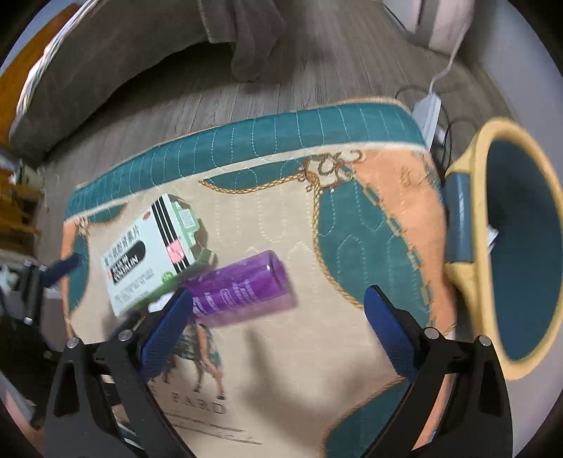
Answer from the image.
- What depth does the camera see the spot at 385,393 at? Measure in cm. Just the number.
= 12
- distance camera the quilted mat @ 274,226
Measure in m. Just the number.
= 0.16
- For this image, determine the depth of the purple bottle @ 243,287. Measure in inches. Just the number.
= 5
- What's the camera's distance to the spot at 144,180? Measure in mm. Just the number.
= 195
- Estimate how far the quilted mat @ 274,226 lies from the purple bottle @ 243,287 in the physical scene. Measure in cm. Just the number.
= 5
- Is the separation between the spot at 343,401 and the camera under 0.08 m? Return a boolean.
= False
